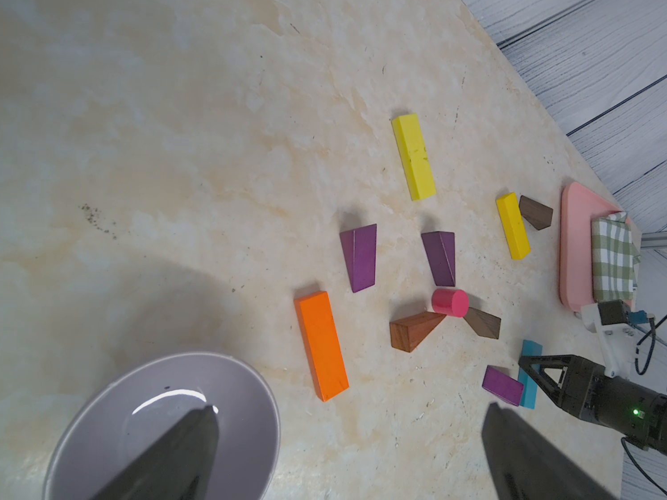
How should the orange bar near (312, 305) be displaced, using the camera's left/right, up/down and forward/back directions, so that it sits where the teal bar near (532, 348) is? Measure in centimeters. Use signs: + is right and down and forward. (+31.2, +9.2, +18.2)
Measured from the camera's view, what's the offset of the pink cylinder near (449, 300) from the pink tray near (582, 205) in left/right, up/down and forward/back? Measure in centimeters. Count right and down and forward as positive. (-33.9, +13.3, -23.3)
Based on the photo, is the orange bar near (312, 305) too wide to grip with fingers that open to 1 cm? Yep
